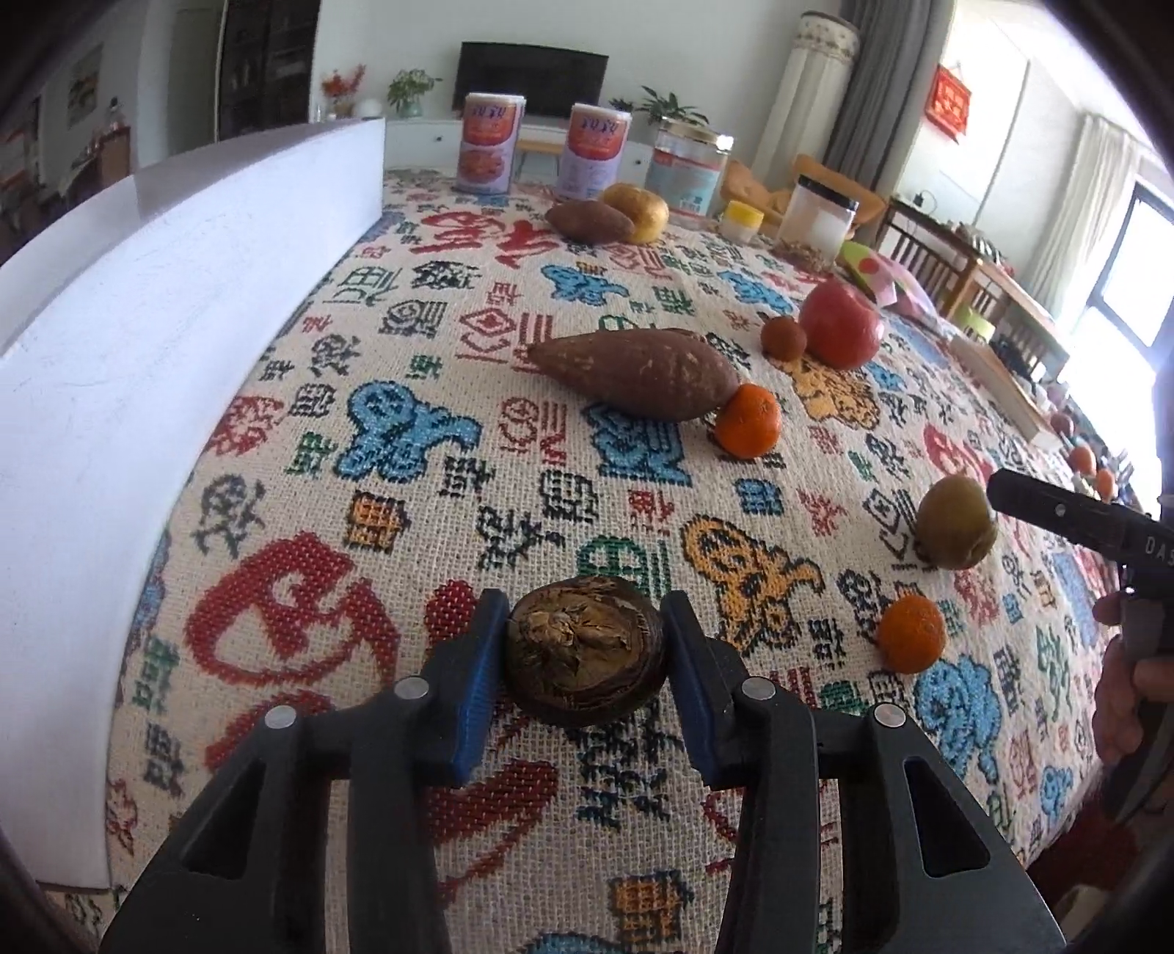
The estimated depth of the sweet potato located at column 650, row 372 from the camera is 17.3 cm.
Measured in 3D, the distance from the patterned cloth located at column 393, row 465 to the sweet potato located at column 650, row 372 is 10.5 cm.
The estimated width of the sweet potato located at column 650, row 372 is 3.6 cm.
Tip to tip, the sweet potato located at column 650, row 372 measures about 8.2 cm.
